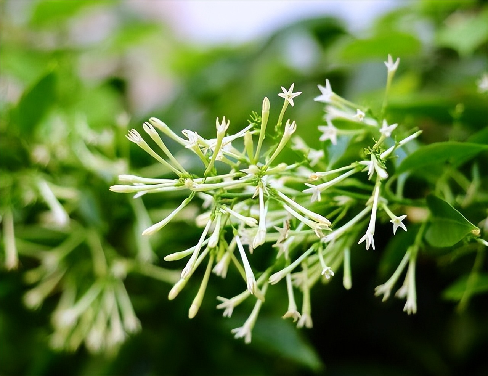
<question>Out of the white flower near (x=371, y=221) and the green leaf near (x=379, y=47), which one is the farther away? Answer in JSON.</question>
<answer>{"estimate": "green leaf"}</answer>
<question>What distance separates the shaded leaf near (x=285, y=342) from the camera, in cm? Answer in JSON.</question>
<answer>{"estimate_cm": 34.4}</answer>
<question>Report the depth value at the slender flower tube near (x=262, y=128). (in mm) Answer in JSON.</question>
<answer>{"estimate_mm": 226}</answer>
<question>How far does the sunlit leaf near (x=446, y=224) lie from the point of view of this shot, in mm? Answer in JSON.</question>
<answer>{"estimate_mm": 250}</answer>
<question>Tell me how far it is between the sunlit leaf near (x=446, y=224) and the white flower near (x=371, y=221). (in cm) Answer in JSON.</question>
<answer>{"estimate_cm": 3.7}</answer>
